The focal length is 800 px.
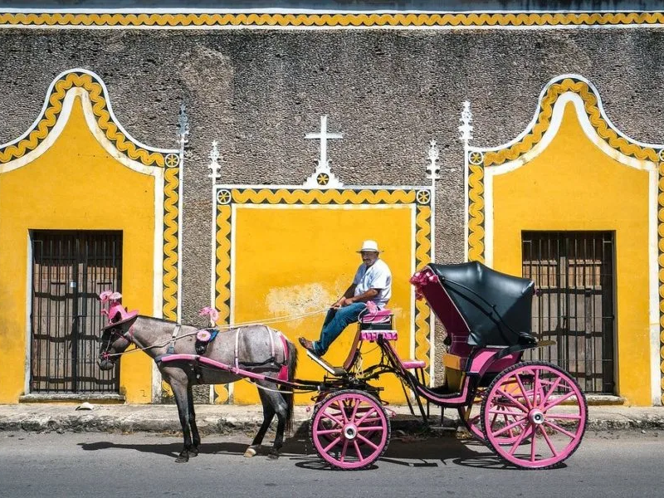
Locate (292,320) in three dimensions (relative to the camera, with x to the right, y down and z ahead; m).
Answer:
(-0.46, 0.84, 9.28)

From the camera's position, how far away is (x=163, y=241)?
922cm

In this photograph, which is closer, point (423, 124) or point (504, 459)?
point (504, 459)

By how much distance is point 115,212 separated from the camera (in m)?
9.23

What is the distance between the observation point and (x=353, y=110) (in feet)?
30.7

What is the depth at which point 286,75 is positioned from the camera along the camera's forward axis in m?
9.36

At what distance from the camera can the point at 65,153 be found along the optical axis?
9.29 metres

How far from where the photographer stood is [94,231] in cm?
933

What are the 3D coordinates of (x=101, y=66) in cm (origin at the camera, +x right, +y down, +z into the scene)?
(-270, -214, 933)

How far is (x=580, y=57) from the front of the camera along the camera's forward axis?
941 centimetres

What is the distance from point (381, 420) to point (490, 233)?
3.27m

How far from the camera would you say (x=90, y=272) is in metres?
9.36

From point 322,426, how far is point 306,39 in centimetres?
470

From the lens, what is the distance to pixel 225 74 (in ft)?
30.7

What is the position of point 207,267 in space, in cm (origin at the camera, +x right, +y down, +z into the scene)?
(-144, 22, 921)

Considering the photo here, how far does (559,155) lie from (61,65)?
19.5 feet

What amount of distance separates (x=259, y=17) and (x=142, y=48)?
1.42m

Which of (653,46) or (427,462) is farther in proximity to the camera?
(653,46)

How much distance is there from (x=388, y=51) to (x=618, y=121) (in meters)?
2.83

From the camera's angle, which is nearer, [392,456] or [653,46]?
[392,456]

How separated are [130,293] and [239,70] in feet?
9.50
